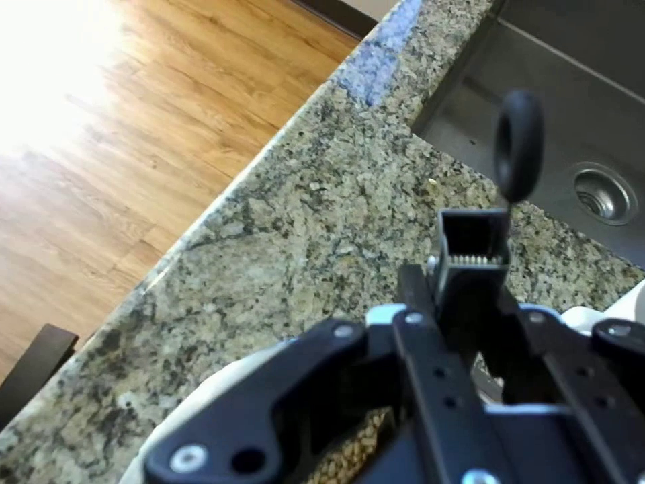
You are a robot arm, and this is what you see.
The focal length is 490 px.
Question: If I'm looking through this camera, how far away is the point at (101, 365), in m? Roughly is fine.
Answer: 0.31m.

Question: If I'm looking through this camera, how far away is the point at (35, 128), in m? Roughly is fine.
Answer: 1.38m.

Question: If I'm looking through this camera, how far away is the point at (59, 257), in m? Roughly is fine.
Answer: 1.21m.

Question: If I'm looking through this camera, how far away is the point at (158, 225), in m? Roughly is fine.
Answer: 1.31m.

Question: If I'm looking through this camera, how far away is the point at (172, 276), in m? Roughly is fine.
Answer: 0.35m.

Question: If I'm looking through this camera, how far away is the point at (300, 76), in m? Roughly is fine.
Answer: 1.69m.

